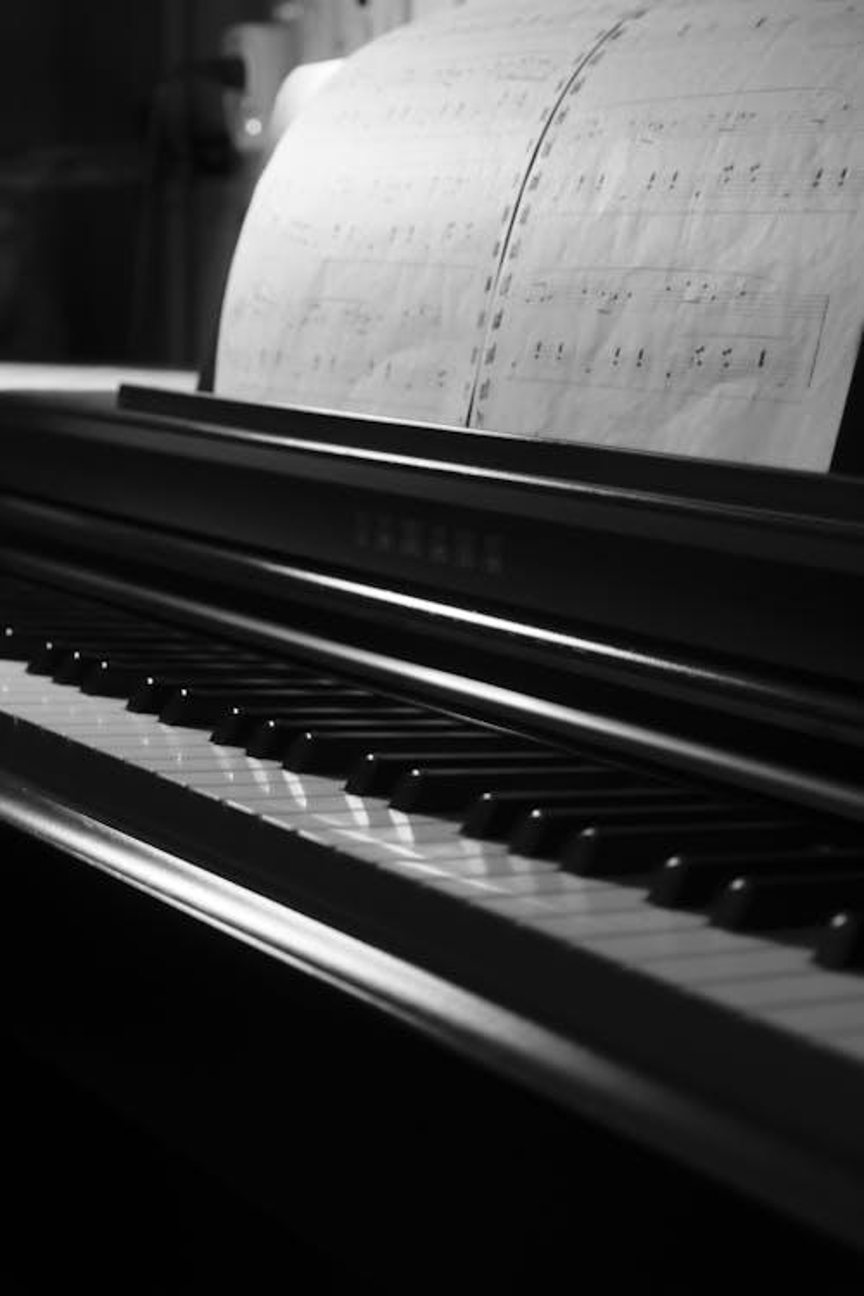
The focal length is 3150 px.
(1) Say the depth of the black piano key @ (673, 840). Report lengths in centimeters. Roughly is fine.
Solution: 104 cm
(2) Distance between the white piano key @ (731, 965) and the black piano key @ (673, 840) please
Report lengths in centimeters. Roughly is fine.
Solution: 12 cm
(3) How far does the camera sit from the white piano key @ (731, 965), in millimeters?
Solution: 921 mm
